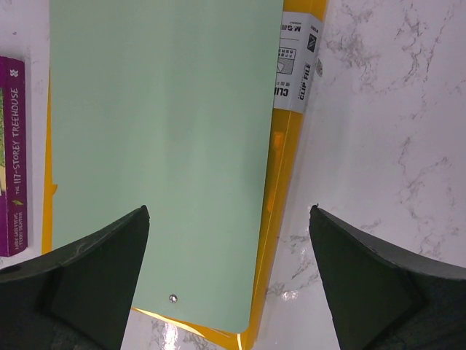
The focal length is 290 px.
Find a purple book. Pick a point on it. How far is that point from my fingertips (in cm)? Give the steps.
Where the fingertips would meet: pixel (228, 215), depth: about 14.9 cm
Purple book: pixel (13, 198), depth: about 28.3 cm
Forward = object depth - fingertip depth = 28.3 - 14.9 = 13.4 cm
Right of the fingertips: about -21.8 cm
Down from the fingertips: about 0.2 cm
Total distance = sqrt(forward^2 + right^2 + down^2) = sqrt(13.4^2 + (-21.8)^2 + 0.2^2) = 25.6 cm
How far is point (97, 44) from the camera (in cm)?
25.4
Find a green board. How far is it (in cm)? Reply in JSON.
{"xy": [162, 83], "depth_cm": 24.1}
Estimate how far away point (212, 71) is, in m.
0.228
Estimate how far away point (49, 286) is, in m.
0.069
